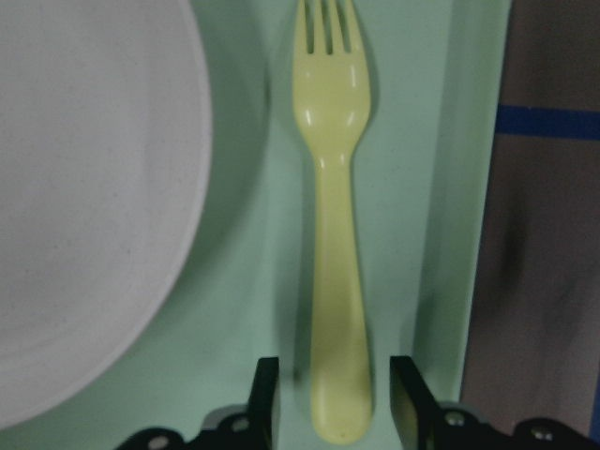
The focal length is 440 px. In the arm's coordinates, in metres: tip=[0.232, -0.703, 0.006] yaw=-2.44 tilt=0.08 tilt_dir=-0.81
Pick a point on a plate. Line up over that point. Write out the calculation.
Plate: pixel (105, 94)
Spot straight below the gripper: (334, 383)
Error right in the image: about -0.076 m
Error up in the image: about 0.105 m
Image right, in the arm's axes = (cos(yaw), sin(yaw)) = (cos(-2.44), sin(-2.44)) = (-0.764, -0.645)
Image up, in the arm's axes = (-sin(yaw), cos(yaw)) = (0.645, -0.764)
Move = error right * image right + error up * image up = -0.076 * (-0.764, -0.645) + 0.105 * (0.645, -0.764) = (0.126, -0.031) m
Target = tip + move = (0.232, -0.703) + (0.126, -0.031) = (0.358, -0.734) m
Length of the move = sqrt(0.126^2 + (-0.031)^2) = 0.130 m
Lined up before the move (within 0.02 m)? 0.130 >= 0.02, so no
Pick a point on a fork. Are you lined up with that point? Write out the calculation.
Fork: pixel (330, 74)
Spot straight below the gripper: (334, 383)
Error right in the image: about 0.001 m
Error up in the image: about 0.109 m
Image right, in the arm's axes = (cos(yaw), sin(yaw)) = (cos(-2.44), sin(-2.44)) = (-0.764, -0.645)
Image up, in the arm's axes = (-sin(yaw), cos(yaw)) = (0.645, -0.764)
Move = error right * image right + error up * image up = 0.001 * (-0.764, -0.645) + 0.109 * (0.645, -0.764) = (0.070, -0.084) m
Target = tip + move = (0.232, -0.703) + (0.070, -0.084) = (0.302, -0.787) m
Length of the move = sqrt(0.070^2 + (-0.084)^2) = 0.109 m
Lined up (within 0.02 m)? 0.109 >= 0.02, so no
